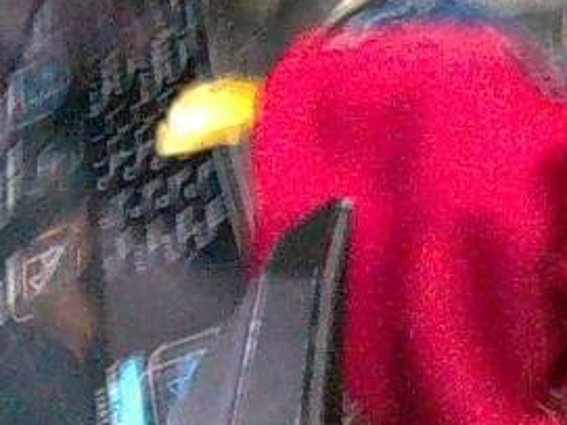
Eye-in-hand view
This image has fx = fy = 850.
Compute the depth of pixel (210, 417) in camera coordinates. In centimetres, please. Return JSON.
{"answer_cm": 7.7}

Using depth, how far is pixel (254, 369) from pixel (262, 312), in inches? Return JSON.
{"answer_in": 0.3}

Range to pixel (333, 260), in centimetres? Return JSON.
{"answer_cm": 9.4}

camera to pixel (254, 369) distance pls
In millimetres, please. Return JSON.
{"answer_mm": 80}

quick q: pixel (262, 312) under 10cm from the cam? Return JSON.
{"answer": true}

